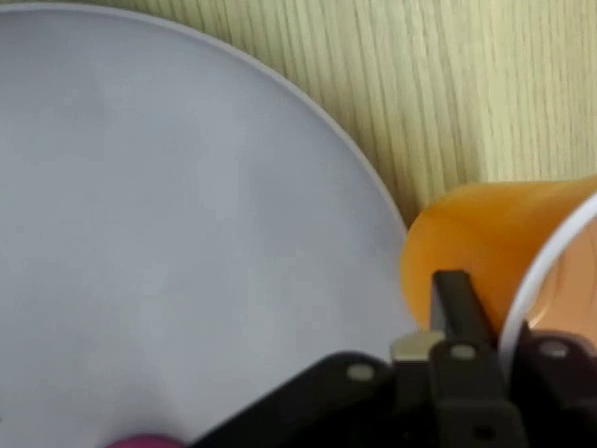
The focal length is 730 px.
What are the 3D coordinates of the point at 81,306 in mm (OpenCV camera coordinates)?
(-83, 32, 285)

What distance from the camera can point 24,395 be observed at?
11.42 inches

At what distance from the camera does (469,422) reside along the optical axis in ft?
0.33

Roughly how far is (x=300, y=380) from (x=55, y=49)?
19.0cm

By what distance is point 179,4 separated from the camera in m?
0.27

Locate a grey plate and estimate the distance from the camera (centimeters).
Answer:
(18, 190), 27.4 centimeters

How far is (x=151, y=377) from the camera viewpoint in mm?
293

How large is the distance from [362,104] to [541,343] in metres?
0.17

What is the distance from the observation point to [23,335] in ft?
0.94

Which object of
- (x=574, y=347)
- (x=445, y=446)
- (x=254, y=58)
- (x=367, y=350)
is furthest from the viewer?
(x=367, y=350)

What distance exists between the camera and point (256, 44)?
27.2 centimetres

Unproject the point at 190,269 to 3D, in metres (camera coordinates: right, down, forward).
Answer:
(-0.041, 0.018, 0.285)

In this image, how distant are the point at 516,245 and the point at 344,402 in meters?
0.06

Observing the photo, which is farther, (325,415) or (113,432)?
(113,432)

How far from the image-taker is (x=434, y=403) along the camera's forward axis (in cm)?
10.6

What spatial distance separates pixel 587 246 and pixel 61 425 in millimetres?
210

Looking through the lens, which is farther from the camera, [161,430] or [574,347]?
[161,430]

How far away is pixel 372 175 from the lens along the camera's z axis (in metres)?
0.28
